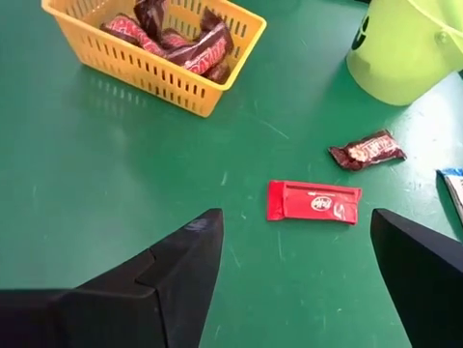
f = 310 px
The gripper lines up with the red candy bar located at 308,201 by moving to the right.
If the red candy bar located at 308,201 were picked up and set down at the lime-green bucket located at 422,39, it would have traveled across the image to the right.
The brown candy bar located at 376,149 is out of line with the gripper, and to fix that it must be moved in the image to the left.
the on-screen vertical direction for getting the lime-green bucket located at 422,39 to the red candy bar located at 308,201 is down
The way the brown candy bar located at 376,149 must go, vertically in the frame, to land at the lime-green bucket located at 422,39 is up.
